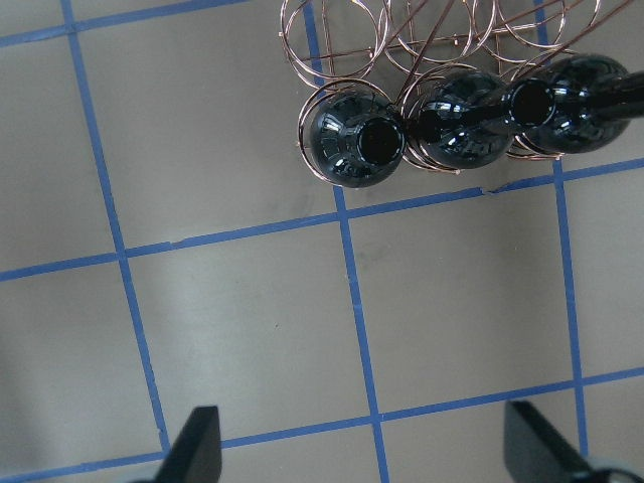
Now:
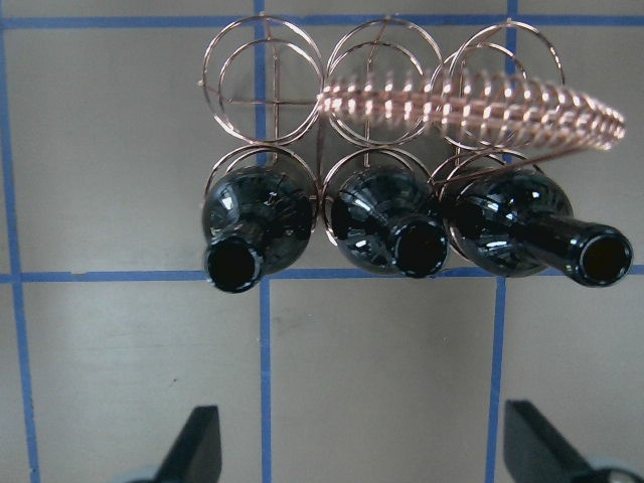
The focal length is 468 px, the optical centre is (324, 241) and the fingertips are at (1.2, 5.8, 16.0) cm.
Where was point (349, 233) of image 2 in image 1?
[441, 135]
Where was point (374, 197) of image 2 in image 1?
[458, 97]
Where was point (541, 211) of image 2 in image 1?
[608, 79]
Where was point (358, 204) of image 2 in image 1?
[444, 108]
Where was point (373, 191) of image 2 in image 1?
[455, 94]
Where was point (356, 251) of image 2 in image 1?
[449, 148]
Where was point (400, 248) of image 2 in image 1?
[516, 104]
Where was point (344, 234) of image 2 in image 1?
[437, 137]
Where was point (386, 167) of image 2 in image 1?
[458, 73]
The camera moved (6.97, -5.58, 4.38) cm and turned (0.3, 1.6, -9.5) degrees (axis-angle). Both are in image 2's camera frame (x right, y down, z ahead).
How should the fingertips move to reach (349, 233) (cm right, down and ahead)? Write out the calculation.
Same point in image 1: (441, 135)
Lens distortion: small
Corrected for the turn = (441, 135) rotated by (-0.3, -1.6, 9.5) degrees = (443, 158)
Parallax in x = 443 - 349 = 94 px
Pixels from centre = 443 - 324 = 119 px
Depth = (focal length * move right - pixels from centre * move ahead) / parallax = (468 * 6.97 - 119 * 4.38) / 94 = (3261.96 - 521.22) / 94 = 2740.74 / 94 = 29.2 cm
Right of the camera = (x - centre x) * depth / focal length = (349 - 324) * 29.2 / 468 = 1.6 cm
Down from the camera = (y - centre y) * depth / focal length = (233 - 241) * 29.2 / 468 = -0.5 cm
From the fingertips = (right, down, depth) - fingertips = (1.6, -0.5, 29.2) - (1.2, 5.8, 16.0) = (0.4, -6.3, 13.2) cm
Would the fingertips close on that exact spot? no
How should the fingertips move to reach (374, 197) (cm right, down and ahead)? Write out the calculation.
Same point in image 1: (458, 97)
Lens distortion: small
Corrected for the turn = (458, 97) rotated by (-0.3, -1.6, 9.5) degrees = (465, 124)
Parallax in x = 465 - 374 = 91 px
Pixels from centre = 465 - 324 = 141 px
Depth = (focal length * move right - pixels from centre * move ahead) / parallax = (468 * 6.97 - 141 * 4.38) / 91 = (3261.96 - 617.58) / 91 = 2644.38 / 91 = 29.1 cm
Right of the camera = (x - centre x) * depth / focal length = (374 - 324) * 29.1 / 468 = 3.1 cm
Down from the camera = (y - centre y) * depth / focal length = (197 - 241) * 29.1 / 468 = -2.7 cm
From the fingertips = (right, down, depth) - fingertips = (3.1, -2.7, 29.1) - (1.2, 5.8, 16.0) = (1.9, -8.5, 13.1) cm
Would the fingertips close on that exact spot? no
